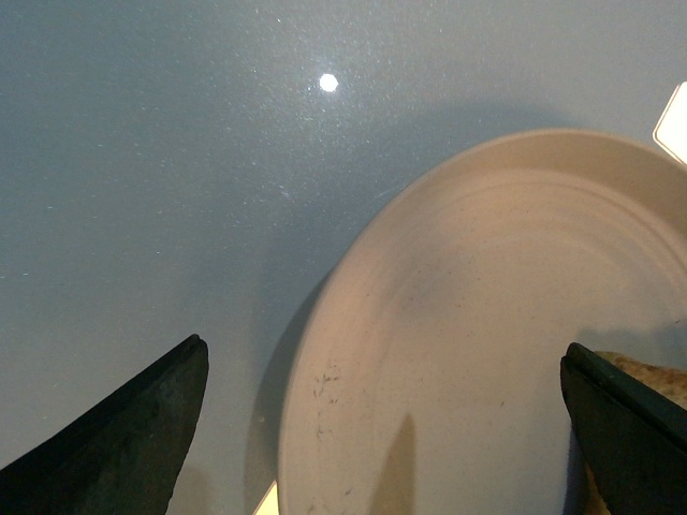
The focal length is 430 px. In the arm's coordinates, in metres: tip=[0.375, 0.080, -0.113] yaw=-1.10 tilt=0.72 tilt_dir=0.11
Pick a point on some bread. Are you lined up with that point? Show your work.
Bread: at (670, 383)
Spot straight below the gripper: (333, 345)
Offset right in the picture ≈ 0.125 m
Offset up in the picture ≈ -0.013 m
Picture right, in the arm's axes = (cos(yaw), sin(yaw)) = (cos(-1.10), sin(-1.10)) = (0.454, -0.891)
Picture up, in the arm's axes = (-sin(yaw), cos(yaw)) = (0.891, 0.454)
Move = offset right · picture right + offset up · picture up = 0.125 · (0.454, -0.891) + (-0.013) · (0.891, 0.454) = (0.045, -0.117) m
Goal = tip + move = (0.375, 0.080) + (0.045, -0.117) = (0.420, -0.037) m
Distance to move = √(0.045² + (-0.117)²) = 0.125 m
Lined up (within 0.02 m)? 0.125 ≥ 0.02, so no
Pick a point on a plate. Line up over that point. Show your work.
Plate: at (472, 322)
Spot straight below the gripper: (333, 345)
Offset right in the picture ≈ 0.057 m
Offset up in the picture ≈ 0.008 m
Picture right, in the arm's axes = (cos(yaw), sin(yaw)) = (cos(-1.10), sin(-1.10)) = (0.454, -0.891)
Picture up, in the arm's axes = (-sin(yaw), cos(yaw)) = (0.891, 0.454)
Move = offset right · picture right + offset up · picture up = 0.057 · (0.454, -0.891) + 0.008 · (0.891, 0.454) = (0.033, -0.047) m
Goal = tip + move = (0.375, 0.080) + (0.033, -0.047) = (0.408, 0.033) m
Distance to move = √(0.033² + (-0.047)²) = 0.057 m
Lined up already (within 0.02 m)? 0.057 ≥ 0.02, so no
